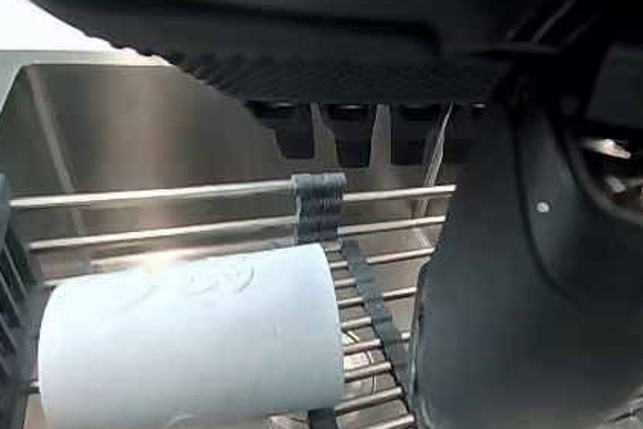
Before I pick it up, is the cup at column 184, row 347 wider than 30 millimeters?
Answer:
yes
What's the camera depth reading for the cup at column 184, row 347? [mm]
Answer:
186 millimeters
